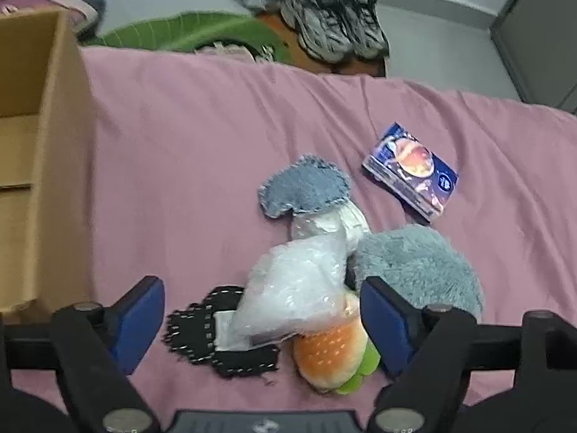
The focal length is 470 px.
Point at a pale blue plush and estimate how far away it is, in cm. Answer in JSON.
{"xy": [411, 258], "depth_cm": 23.7}
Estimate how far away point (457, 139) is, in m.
0.375
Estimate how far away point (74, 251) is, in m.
0.218
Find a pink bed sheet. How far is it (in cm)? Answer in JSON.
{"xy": [542, 212], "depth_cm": 33.7}
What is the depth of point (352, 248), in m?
0.281
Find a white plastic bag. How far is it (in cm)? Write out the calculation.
Position in the image: (296, 288)
Opposite edges: (240, 300), (343, 278)
Apparent span = sqrt((343 - 240)^2 + (300 - 278)^2) = 105 px
True span ≈ 5.5 cm
Depth = focal length * true span / apparent span = 470 * 5.5 / 105 = 24.6 cm
